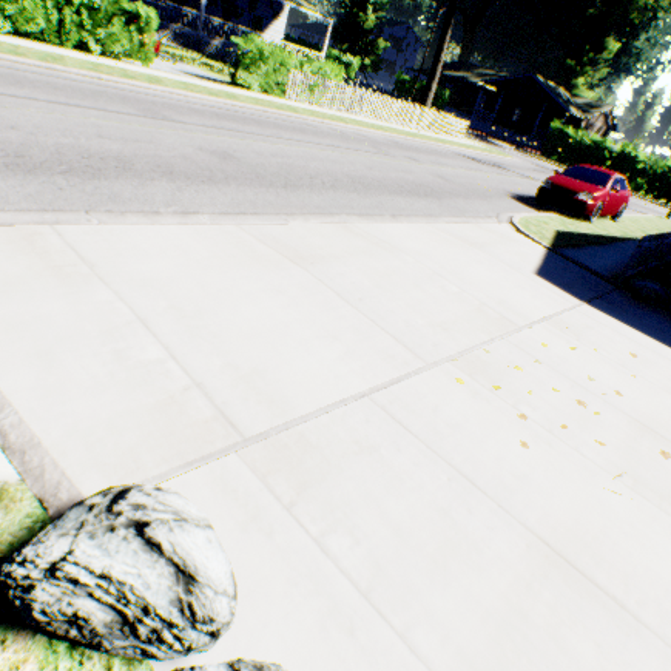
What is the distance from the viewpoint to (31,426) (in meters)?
2.82

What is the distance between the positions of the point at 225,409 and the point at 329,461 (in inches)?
30.7

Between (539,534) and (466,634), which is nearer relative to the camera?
(466,634)

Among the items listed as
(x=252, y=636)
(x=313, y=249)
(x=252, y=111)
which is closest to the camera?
(x=252, y=636)

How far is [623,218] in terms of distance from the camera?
19519 mm

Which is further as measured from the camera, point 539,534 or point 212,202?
point 212,202

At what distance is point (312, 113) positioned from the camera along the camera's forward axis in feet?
62.5

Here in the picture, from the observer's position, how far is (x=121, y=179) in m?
6.61

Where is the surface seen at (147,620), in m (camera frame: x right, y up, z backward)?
(-0.72, -1.09, -1.98)

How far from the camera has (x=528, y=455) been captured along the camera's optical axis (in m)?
3.88

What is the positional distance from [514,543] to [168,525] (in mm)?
2086

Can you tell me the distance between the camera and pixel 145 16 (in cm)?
1553

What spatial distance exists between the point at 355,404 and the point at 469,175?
52.7ft

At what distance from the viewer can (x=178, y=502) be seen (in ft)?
7.46

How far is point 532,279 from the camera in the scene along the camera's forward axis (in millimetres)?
8100

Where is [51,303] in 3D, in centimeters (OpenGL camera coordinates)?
(-211, 25, -380)

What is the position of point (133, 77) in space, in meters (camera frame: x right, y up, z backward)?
(-5.56, 7.16, -13.72)

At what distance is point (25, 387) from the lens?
3.03 m

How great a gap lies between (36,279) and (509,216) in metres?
11.4

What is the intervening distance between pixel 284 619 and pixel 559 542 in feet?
6.18

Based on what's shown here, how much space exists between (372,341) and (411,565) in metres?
2.34

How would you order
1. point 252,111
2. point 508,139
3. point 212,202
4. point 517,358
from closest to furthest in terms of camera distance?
1. point 517,358
2. point 212,202
3. point 252,111
4. point 508,139

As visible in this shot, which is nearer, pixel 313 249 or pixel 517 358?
pixel 517 358
